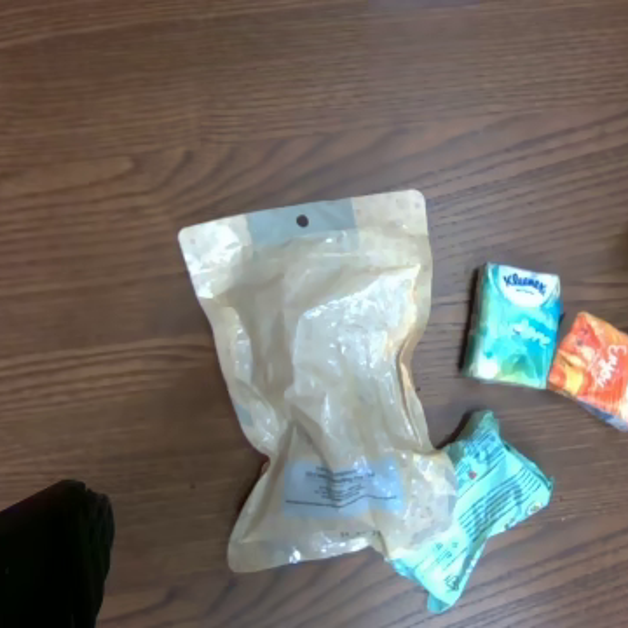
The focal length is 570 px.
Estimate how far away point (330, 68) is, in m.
0.386
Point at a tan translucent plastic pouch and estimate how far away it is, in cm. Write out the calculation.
Location: (307, 271)
Edges: (300, 206), (346, 552)
Size in pixels = √((346 − 300)² + (552 − 206)²) = 349 px
Physical size ≈ 21.5 cm
Depth = focal length × physical size ÷ size in pixels = 570 × 21.5 ÷ 349 = 35.1 cm
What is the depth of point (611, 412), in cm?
36.5
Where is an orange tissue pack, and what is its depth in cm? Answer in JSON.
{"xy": [602, 372], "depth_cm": 36.6}
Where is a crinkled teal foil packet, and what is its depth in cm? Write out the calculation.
Location: (505, 489)
Edges: (402, 573), (517, 452)
Size in pixels = √((517 − 402)² + (573 − 452)²) = 167 px
Physical size ≈ 10.8 cm
Depth = focal length × physical size ÷ size in pixels = 570 × 10.8 ÷ 167 = 36.9 cm
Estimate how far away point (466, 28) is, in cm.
39.5
